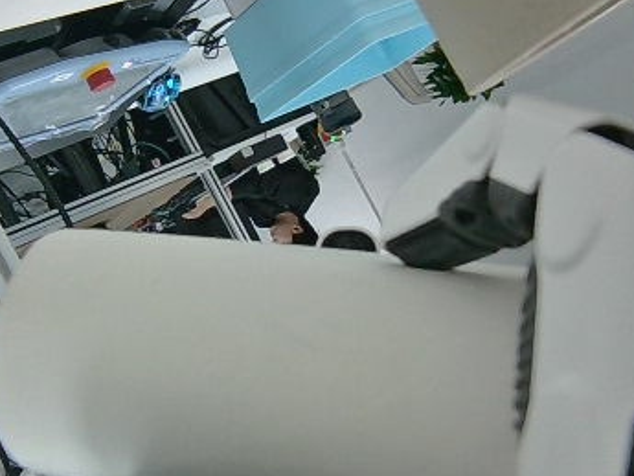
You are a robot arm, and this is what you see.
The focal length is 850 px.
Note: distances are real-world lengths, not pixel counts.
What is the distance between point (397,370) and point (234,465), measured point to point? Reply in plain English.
distance from point (397,370) to point (234,465) is roughly 29 millimeters
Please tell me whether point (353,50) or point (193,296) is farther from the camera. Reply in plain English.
Of point (353,50) and point (193,296), the one with the larger depth is point (353,50).
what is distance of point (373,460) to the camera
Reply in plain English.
As far as I can tell, point (373,460) is 119 millimeters from the camera.
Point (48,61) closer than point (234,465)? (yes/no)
No.
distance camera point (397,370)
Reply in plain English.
In camera coordinates, point (397,370) has a depth of 120 millimeters.
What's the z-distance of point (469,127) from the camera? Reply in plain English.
In this image, the depth of point (469,127) is roughly 118 millimeters.
